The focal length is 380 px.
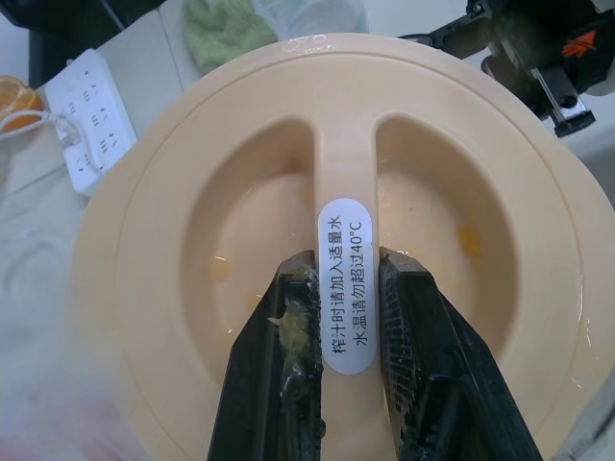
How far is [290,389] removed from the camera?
2.45 inches

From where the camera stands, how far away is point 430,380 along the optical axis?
0.061 meters

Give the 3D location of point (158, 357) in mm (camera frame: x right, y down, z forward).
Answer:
(-41, 35, 103)

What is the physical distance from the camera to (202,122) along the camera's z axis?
117 millimetres

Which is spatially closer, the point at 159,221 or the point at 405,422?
the point at 405,422

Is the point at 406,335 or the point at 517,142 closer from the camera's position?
the point at 406,335

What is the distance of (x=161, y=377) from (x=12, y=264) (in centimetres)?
47.4

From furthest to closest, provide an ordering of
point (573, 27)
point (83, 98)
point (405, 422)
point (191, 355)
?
point (83, 98) > point (573, 27) > point (191, 355) > point (405, 422)

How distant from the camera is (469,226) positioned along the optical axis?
0.393 feet

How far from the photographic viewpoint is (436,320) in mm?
71

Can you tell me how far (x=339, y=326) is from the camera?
0.303 ft

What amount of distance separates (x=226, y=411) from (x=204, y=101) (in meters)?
0.094

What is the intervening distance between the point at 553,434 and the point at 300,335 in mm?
79

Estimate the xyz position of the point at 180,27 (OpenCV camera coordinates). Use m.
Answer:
(-0.157, -0.255, 0.463)

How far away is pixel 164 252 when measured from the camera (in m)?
0.109

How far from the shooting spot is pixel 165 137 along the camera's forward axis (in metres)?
0.117

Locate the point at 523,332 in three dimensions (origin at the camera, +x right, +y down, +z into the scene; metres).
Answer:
(0.058, 0.027, 0.100)

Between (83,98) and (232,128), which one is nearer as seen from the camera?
(232,128)

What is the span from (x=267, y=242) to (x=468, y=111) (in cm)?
7.6

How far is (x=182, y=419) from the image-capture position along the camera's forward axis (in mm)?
100

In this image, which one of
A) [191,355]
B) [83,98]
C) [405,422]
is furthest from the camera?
[83,98]

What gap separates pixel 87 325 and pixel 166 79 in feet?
1.379

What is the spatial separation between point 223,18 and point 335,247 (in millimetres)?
416
